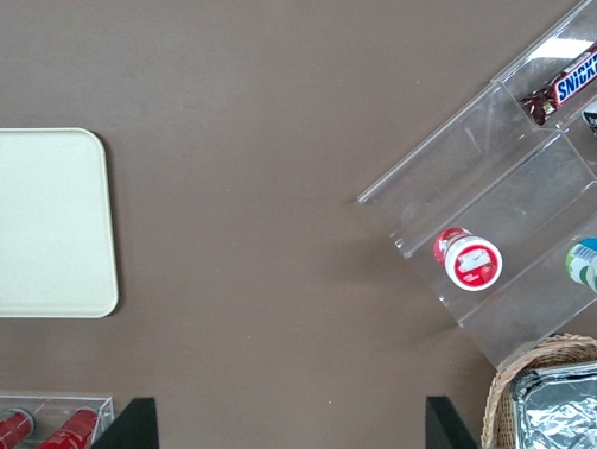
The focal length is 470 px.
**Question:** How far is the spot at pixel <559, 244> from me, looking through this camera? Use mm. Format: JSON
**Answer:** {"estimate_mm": 573}

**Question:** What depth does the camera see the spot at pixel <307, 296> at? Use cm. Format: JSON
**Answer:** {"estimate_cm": 62.6}

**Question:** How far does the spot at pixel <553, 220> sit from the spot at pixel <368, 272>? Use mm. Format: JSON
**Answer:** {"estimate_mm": 244}

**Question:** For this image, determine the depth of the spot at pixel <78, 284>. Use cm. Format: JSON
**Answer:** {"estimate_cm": 64.7}

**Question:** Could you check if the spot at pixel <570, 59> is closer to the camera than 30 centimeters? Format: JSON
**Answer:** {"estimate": false}

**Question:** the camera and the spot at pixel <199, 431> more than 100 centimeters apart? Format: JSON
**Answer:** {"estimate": false}

